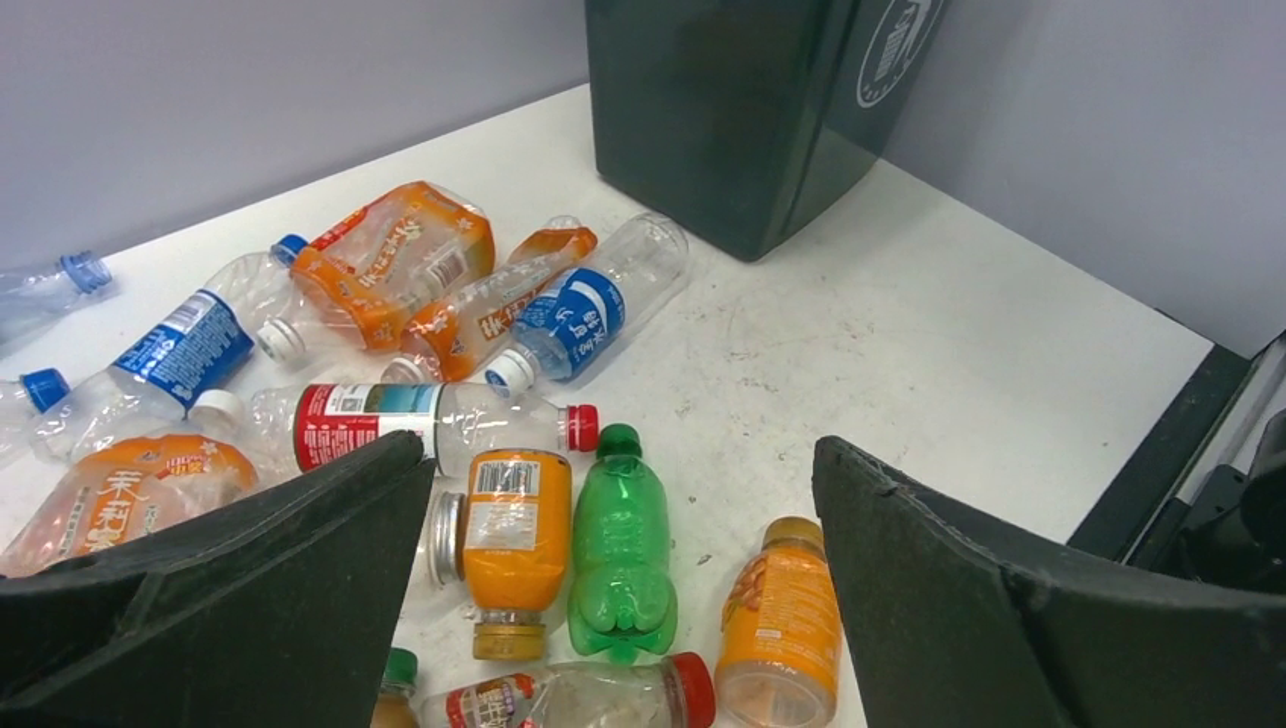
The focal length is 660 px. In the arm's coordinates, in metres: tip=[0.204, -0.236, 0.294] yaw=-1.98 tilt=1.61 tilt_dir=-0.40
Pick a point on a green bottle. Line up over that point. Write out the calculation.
Green bottle: at (622, 605)
Spot straight below the gripper: below the picture
Gap right in the picture ~ 0.012 m
Gap up in the picture ~ 0.051 m
Picture right, in the arm's axes = (cos(yaw), sin(yaw)) = (cos(-1.98), sin(-1.98)) = (-0.398, -0.917)
Picture up, in the arm's axes = (-sin(yaw), cos(yaw)) = (0.917, -0.398)
Move = gap right * picture right + gap up * picture up = 0.012 * (-0.398, -0.917) + 0.051 * (0.917, -0.398) = (0.042, -0.031) m
Goal = tip + move = (0.204, -0.236) + (0.042, -0.031) = (0.246, -0.267) m
Distance to move = sqrt(0.042**2 + (-0.031)**2) = 0.052 m
Lined up before the move (within 0.02 m)? 0.052 >= 0.02, so no
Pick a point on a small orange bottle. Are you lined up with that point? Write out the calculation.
Small orange bottle: at (498, 527)
Spot straight below the gripper: below the picture
Gap right in the picture ~ -0.059 m
Gap up in the picture ~ 0.091 m
Picture right, in the arm's axes = (cos(yaw), sin(yaw)) = (cos(-1.98), sin(-1.98)) = (-0.398, -0.917)
Picture up, in the arm's axes = (-sin(yaw), cos(yaw)) = (0.917, -0.398)
Move = gap right * picture right + gap up * picture up = -0.059 * (-0.398, -0.917) + 0.091 * (0.917, -0.398) = (0.107, 0.018) m
Goal = tip + move = (0.204, -0.236) + (0.107, 0.018) = (0.311, -0.218) m
Distance to move = sqrt(0.107**2 + 0.018**2) = 0.109 m
Lined up (within 0.02 m)? 0.109 >= 0.02, so no
